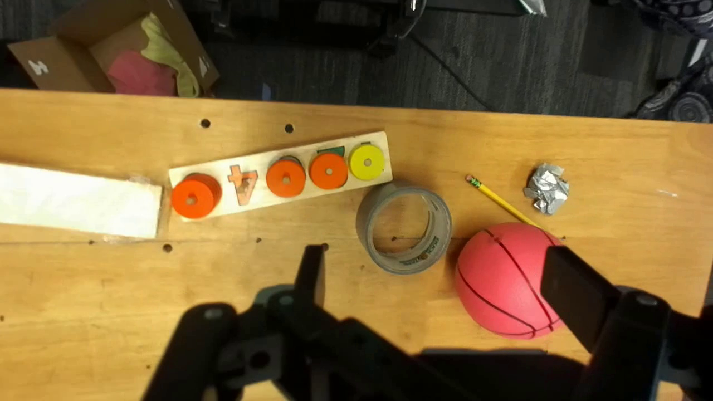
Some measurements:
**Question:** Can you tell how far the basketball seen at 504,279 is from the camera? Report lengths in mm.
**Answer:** I'd estimate 374 millimetres.

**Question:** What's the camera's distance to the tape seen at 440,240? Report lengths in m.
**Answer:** Maybe 0.419 metres.

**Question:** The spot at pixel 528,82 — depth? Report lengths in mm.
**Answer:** About 1422 millimetres.

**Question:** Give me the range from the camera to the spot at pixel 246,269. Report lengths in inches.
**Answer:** Estimated at 17.0 inches.

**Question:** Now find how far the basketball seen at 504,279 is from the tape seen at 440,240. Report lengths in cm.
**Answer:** 7.4 centimetres or so.

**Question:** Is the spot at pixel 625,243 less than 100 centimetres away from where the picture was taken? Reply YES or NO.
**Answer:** YES

